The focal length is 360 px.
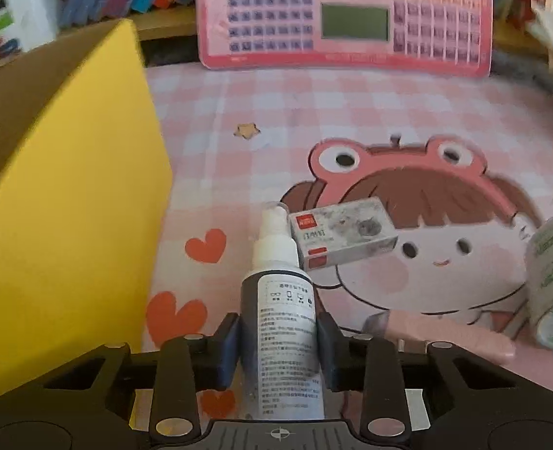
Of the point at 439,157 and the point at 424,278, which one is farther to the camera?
the point at 439,157

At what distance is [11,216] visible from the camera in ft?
0.266

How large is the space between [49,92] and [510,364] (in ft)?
0.991

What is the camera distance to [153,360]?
0.297ft

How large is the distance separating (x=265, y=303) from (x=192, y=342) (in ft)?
0.125

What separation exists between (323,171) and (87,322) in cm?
17.8

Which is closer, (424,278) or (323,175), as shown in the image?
(424,278)

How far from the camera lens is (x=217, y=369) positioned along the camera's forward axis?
0.095 metres

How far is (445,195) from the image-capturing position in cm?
22.8

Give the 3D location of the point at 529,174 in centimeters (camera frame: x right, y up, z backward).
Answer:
(20.6, 4.3, -24.2)

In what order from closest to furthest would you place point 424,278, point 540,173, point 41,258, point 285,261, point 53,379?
point 53,379, point 41,258, point 285,261, point 424,278, point 540,173

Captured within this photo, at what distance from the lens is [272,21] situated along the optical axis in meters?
0.320

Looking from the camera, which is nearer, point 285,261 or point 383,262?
point 285,261

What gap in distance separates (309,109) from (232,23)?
0.130 metres

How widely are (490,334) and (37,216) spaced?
0.187 m

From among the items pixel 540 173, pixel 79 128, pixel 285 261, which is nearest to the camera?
pixel 79 128

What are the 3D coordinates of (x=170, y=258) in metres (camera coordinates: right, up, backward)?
(-0.061, -0.019, -0.204)

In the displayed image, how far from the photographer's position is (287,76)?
0.331 m

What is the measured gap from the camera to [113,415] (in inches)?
2.36

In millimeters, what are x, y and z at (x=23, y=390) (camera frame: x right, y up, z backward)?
(-58, -37, -61)

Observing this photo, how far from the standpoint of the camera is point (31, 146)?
3.53 inches

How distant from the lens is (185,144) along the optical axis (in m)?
0.270

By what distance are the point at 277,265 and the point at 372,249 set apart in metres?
0.074
